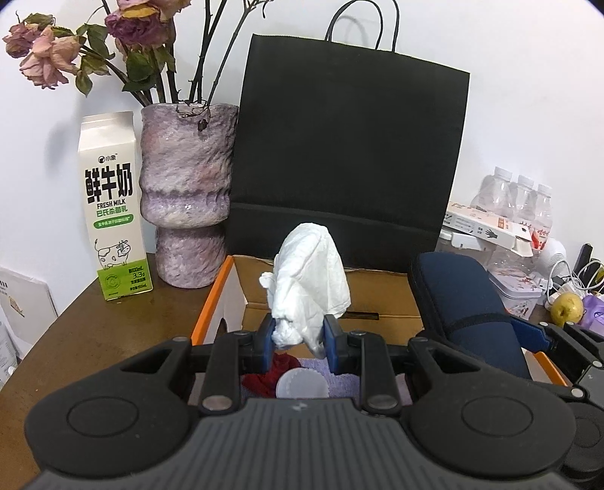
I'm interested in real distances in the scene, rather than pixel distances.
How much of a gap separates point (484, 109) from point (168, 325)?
21.96 inches

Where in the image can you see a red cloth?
(264, 379)

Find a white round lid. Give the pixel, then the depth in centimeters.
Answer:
(302, 385), 19.0 centimeters

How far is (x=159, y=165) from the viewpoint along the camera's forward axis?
0.277m

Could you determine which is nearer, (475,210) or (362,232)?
(362,232)

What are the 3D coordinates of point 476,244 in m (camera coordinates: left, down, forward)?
(-0.231, -0.010, 0.320)

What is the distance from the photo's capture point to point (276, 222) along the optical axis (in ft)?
1.050

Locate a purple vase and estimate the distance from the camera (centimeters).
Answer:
(187,196), 29.8 centimeters

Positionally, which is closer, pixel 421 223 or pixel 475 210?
pixel 421 223

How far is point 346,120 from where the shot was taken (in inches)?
10.78

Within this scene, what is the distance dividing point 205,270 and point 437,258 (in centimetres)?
28.8

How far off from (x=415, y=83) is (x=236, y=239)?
27.3cm

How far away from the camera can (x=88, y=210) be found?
253 mm

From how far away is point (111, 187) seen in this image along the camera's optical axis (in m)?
0.261

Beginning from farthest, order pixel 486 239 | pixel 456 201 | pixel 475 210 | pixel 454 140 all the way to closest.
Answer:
pixel 456 201
pixel 475 210
pixel 486 239
pixel 454 140

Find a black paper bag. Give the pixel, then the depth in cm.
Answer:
(347, 151), 28.7 cm

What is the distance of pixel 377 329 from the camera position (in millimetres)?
332

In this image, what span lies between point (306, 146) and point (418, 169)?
126 mm

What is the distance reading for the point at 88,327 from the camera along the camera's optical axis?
0.257 meters

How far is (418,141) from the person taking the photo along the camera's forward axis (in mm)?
272

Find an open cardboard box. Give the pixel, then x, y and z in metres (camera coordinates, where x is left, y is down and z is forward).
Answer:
(378, 298), at (-0.097, 0.059, 0.343)

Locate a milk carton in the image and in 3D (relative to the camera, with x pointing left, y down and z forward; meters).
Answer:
(113,207), at (0.217, -0.051, 0.272)

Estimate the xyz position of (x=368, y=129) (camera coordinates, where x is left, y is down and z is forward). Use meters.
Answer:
(-0.072, -0.131, 0.275)
